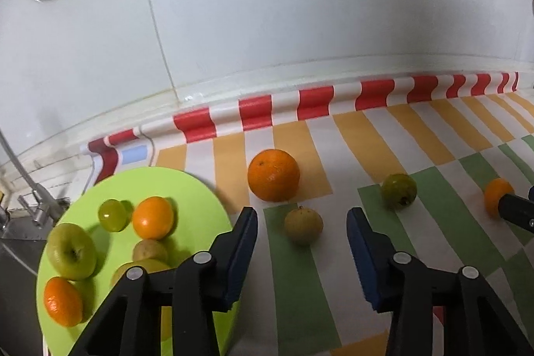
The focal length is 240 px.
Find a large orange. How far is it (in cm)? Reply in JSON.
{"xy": [273, 169], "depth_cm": 17.3}
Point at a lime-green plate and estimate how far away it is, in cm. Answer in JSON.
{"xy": [202, 218], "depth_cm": 16.0}
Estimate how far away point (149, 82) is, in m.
0.219
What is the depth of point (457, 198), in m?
0.173
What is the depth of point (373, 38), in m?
0.248
